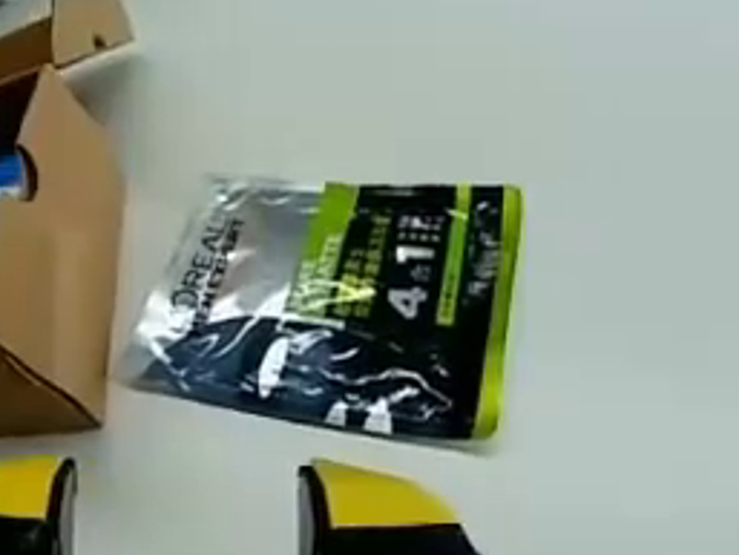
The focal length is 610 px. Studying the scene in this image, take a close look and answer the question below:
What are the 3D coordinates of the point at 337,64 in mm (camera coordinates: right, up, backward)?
(-15, 125, -345)

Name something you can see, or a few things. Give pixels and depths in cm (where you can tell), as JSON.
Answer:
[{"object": "green-black packet", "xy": [340, 306], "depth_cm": 25.1}, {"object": "white tabletop", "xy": [728, 104]}]

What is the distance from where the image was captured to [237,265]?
0.273 meters

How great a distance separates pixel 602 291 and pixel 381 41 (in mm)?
206

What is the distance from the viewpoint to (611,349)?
0.222 metres

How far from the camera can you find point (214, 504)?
8.37 inches

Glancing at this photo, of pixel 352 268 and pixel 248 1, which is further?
pixel 248 1

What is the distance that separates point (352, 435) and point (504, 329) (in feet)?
0.229

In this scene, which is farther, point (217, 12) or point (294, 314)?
point (217, 12)

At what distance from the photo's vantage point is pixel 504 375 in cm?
22.5

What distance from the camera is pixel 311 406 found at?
0.755 feet

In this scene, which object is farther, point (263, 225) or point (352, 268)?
point (263, 225)

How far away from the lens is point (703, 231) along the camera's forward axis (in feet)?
0.786

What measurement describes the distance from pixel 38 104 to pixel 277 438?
177 mm

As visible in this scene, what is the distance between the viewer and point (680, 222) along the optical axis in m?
0.245

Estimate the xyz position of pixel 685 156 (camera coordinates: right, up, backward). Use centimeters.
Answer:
(15.7, 4.9, -26.2)

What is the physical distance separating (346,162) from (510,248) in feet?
0.316

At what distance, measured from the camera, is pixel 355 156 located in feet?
0.986
